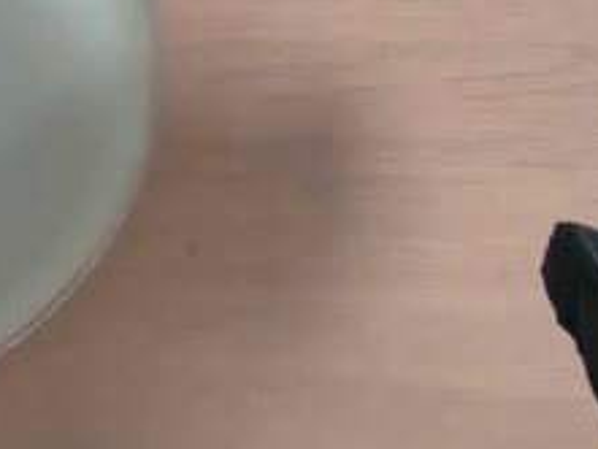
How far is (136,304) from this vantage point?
21.4 centimetres

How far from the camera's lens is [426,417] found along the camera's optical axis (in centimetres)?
21.3

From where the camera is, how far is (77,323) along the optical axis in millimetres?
213

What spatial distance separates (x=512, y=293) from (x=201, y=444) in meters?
0.082

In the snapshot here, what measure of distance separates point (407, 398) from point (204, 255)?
0.194ft

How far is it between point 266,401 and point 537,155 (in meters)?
0.087

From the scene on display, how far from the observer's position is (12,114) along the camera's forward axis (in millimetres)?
220

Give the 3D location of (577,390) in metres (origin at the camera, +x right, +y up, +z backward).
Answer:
(0.063, -0.039, -0.214)

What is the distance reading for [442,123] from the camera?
0.733 ft

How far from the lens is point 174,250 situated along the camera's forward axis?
21.7 centimetres

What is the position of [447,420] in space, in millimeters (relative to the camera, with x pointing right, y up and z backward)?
(34, -46, -213)

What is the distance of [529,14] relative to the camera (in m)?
0.228

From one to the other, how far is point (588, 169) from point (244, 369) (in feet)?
0.309

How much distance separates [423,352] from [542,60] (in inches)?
3.00

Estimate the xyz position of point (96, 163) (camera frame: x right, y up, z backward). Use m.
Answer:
(-0.050, 0.015, -0.213)

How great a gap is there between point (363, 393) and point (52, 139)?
0.326ft

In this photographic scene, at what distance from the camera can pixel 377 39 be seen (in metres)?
0.226

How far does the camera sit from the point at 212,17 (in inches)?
8.91
